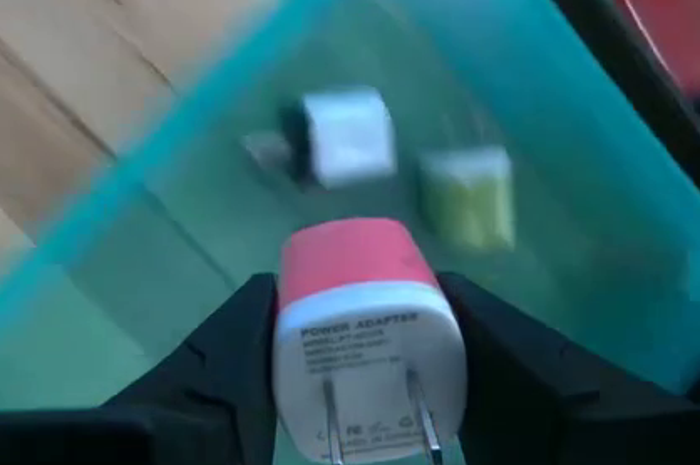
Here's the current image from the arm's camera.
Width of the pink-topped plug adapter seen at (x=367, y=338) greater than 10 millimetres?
Yes

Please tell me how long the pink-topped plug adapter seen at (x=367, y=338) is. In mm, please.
Best guess, 42 millimetres.

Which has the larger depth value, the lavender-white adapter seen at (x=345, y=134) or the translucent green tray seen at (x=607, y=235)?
That would be the translucent green tray.

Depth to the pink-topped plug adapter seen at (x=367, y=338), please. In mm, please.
It's 79 millimetres away.

